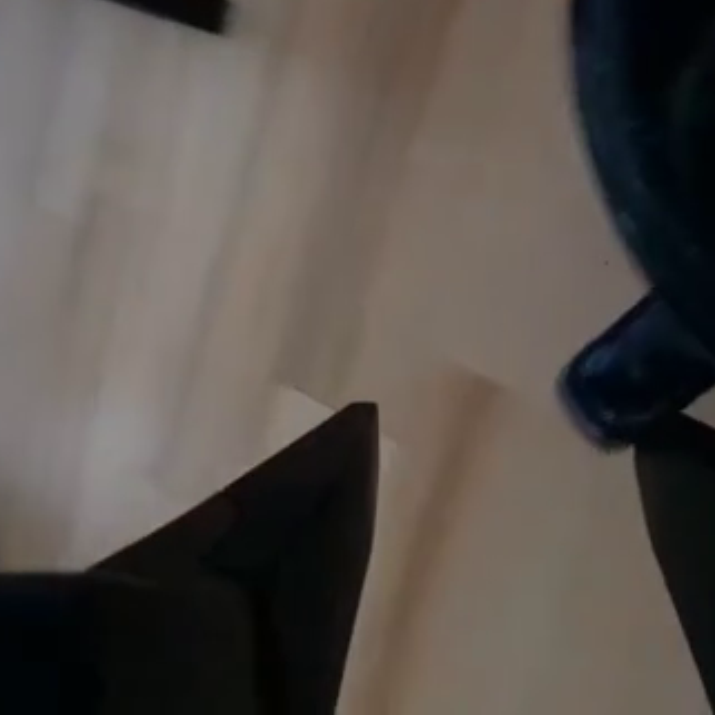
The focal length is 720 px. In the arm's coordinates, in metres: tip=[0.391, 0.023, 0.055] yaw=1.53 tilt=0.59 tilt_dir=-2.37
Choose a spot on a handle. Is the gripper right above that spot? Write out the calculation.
Handle: pixel (640, 373)
Going straight down, the gripper lands at: (619, 414)
Offset right in the image ≈ 0.019 m
Offset up in the image ≈ 0.011 m
Image right, in the arm's axes = (cos(yaw), sin(yaw)) = (cos(1.53), sin(1.53)) = (0.041, 0.999)
Image up, in the arm's axes = (-sin(yaw), cos(yaw)) = (-0.999, 0.041)
Move = offset right × image right + offset up × image up = 0.019 × (0.041, 0.999) + 0.011 × (-0.999, 0.041) = (-0.010, 0.019) m
Goal = tip + move = (0.391, 0.023) + (-0.010, 0.019) = (0.381, 0.042) m
Distance to move = √((-0.010)² + 0.019²) = 0.021 m
Lined up (within 0.02 m)? 0.021 ≥ 0.02, so no
